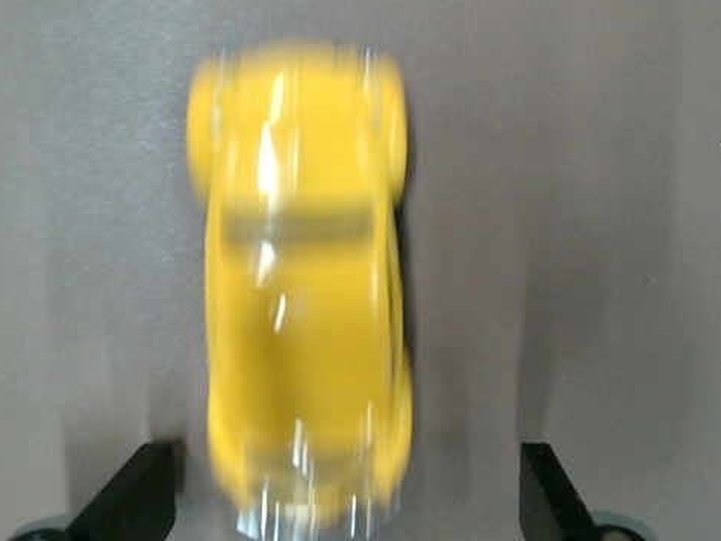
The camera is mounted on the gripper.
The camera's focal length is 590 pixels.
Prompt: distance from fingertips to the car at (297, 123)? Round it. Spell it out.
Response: ten centimetres

